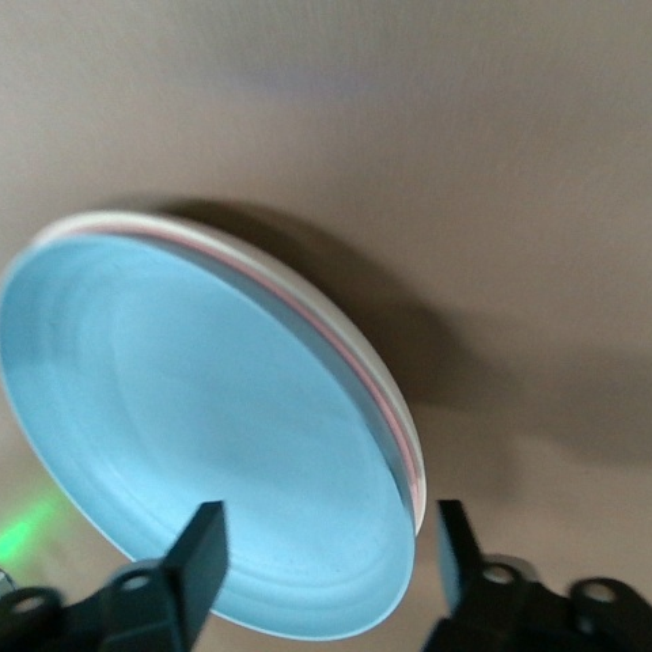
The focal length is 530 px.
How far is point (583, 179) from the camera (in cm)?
14.4
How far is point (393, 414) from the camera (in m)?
0.168
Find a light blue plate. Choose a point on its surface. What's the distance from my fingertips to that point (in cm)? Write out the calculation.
Where the fingertips would meet: pixel (332, 519), depth ~ 16.4 cm
Light blue plate: pixel (169, 387), depth ~ 23.2 cm
Ahead = object depth - fingertip depth = 23.2 - 16.4 = 6.8 cm
Right of the fingertips ~ -7.7 cm
Down from the fingertips ~ -3.3 cm
Distance = sqrt(ahead**2 + right**2 + down**2) = sqrt(6.8**2 + (-7.7)**2 + (-3.3)**2) = 10.8 cm
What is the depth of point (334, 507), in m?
0.227
